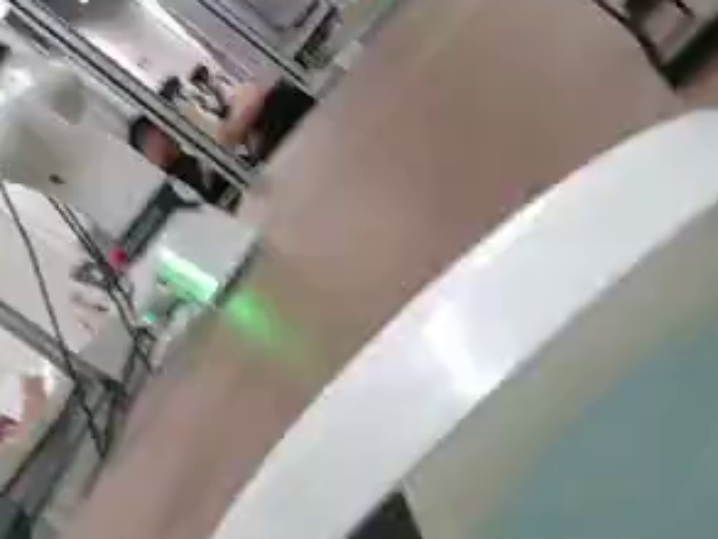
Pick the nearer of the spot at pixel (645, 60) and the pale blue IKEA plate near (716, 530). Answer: the pale blue IKEA plate near (716, 530)
